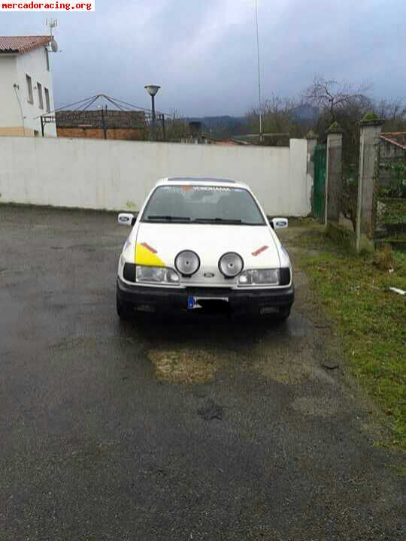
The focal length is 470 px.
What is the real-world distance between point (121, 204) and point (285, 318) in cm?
1237

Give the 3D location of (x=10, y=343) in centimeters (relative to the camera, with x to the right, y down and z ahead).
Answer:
(-191, 72, 462)

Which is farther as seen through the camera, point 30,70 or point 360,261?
point 30,70

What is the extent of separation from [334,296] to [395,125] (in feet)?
97.3

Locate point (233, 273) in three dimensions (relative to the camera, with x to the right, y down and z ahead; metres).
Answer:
(0.29, 0.02, 4.43)

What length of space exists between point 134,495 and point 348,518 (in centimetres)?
112

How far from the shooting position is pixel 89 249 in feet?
31.3

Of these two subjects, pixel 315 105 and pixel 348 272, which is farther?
pixel 315 105

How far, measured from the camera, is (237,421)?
10.8 ft

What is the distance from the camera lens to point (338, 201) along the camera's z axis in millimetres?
10602

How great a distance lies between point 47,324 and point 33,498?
9.45ft

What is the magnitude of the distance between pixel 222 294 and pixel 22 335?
2136mm

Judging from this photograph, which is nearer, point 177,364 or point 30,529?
point 30,529

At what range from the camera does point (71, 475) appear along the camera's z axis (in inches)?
105

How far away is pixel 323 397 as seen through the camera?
367 centimetres

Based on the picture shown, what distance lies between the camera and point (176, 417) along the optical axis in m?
3.32

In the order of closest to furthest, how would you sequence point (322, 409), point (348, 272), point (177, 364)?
point (322, 409) < point (177, 364) < point (348, 272)

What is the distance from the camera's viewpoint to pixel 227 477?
8.80 feet

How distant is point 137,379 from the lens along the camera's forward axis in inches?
153

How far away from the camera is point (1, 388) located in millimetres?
3682

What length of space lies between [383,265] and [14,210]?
12.7 metres

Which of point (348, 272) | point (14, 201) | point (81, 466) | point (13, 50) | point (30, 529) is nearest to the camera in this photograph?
point (30, 529)

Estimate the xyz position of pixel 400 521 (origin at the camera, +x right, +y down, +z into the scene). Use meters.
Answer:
(1.01, 1.28, 2.39)
